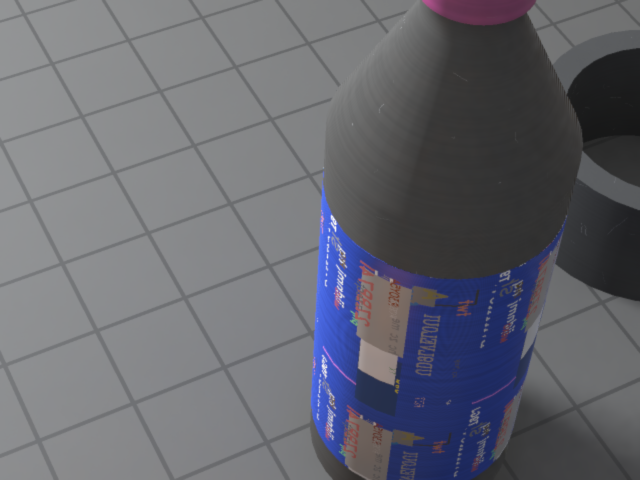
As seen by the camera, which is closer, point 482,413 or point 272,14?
point 482,413

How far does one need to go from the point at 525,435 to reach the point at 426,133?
173 mm

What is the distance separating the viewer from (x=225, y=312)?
51.8 centimetres

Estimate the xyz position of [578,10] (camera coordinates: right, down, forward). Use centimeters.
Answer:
(11.4, -10.1, 63.1)

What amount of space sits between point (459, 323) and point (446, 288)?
0.053ft

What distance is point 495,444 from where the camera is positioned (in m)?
0.453

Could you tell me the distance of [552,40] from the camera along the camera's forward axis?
2.028 ft

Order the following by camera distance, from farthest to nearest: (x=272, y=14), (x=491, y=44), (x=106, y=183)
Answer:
1. (x=272, y=14)
2. (x=106, y=183)
3. (x=491, y=44)

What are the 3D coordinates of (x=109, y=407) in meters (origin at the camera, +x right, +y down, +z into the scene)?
(-0.072, 0.057, 0.490)

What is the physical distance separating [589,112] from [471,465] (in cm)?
17.6

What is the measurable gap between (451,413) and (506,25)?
134 millimetres

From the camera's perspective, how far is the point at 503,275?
14.78 inches

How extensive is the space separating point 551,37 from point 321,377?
0.240 m

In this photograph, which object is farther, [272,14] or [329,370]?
[272,14]

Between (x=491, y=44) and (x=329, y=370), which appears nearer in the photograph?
(x=491, y=44)

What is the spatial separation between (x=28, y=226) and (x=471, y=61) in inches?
9.89

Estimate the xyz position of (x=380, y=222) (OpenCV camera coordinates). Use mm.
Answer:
(15, -4, 365)

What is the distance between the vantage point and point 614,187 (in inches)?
19.63

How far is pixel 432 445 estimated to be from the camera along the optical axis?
43.5 cm

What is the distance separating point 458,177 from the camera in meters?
0.351

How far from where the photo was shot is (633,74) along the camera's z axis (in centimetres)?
55.6

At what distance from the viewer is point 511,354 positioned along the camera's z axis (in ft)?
1.352

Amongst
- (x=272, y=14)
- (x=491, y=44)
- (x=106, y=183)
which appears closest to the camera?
(x=491, y=44)
